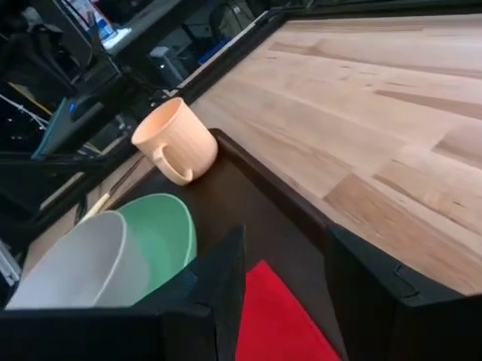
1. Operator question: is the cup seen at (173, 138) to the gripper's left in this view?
yes
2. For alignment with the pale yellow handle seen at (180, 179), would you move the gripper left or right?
left
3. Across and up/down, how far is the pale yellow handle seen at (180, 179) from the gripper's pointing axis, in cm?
left: 10.0 / down: 8.5
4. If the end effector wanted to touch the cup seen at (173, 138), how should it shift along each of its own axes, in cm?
left: 10.8 / down: 3.6 / forward: 29.7
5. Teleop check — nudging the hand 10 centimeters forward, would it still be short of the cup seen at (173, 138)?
yes
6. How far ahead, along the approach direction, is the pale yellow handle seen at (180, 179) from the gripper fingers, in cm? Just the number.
28.2
